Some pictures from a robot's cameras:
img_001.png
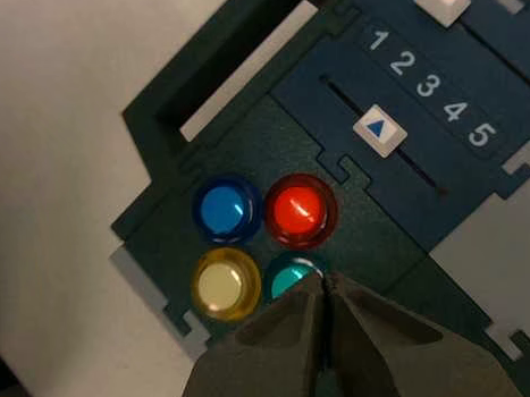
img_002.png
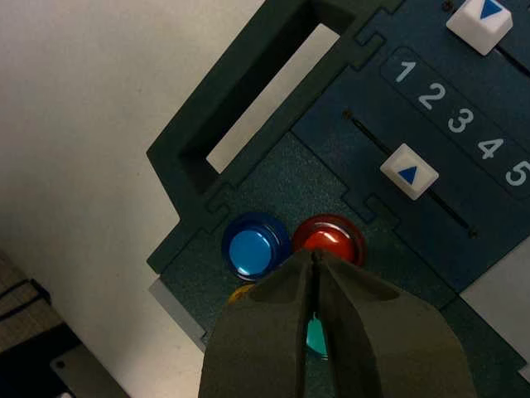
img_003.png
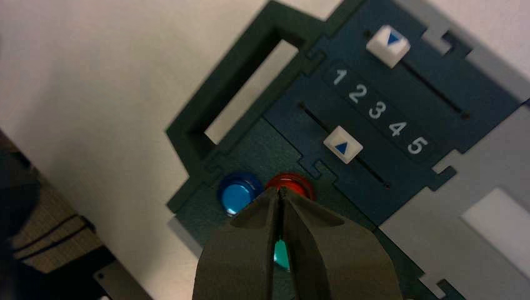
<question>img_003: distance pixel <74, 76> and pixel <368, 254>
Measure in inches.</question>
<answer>14.7 inches</answer>
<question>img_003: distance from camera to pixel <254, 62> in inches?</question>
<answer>7.1 inches</answer>
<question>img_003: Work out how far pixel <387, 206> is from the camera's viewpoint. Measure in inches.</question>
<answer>6.2 inches</answer>
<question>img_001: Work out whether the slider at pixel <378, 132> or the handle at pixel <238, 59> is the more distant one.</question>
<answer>the handle</answer>
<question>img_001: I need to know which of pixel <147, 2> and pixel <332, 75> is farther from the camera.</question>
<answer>pixel <147, 2></answer>
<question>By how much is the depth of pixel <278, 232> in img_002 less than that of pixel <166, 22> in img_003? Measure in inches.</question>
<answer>4.8 inches</answer>
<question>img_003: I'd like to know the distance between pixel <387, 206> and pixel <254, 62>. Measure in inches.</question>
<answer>4.9 inches</answer>
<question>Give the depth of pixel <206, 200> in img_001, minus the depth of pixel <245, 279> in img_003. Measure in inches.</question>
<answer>5.7 inches</answer>
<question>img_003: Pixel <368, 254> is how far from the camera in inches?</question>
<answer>2.8 inches</answer>
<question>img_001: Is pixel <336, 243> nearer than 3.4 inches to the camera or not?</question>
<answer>nope</answer>
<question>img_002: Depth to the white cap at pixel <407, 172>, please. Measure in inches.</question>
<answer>5.0 inches</answer>
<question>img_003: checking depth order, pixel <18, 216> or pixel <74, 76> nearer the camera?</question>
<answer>pixel <18, 216></answer>
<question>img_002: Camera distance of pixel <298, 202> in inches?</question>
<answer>6.1 inches</answer>
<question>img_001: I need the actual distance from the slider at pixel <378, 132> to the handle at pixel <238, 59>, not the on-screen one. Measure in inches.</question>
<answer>3.5 inches</answer>
